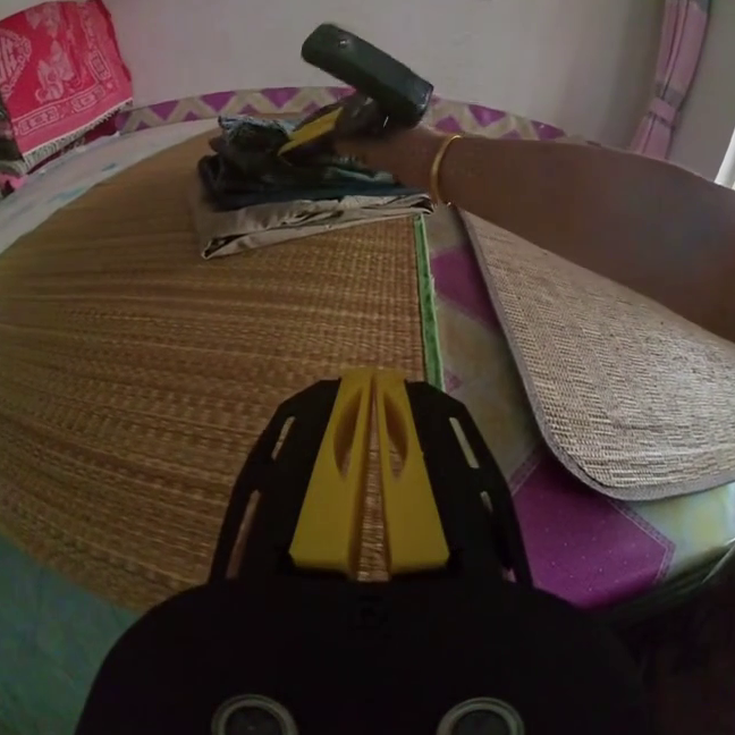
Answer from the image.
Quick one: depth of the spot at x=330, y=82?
I'd say 1.466m.
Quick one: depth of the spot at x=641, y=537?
I'd say 0.229m.
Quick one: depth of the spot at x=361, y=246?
I'd say 0.470m.
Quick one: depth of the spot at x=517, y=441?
I'd say 0.302m.
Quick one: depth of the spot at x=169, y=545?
I'd say 0.192m.
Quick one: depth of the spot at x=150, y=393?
I'd say 0.279m.
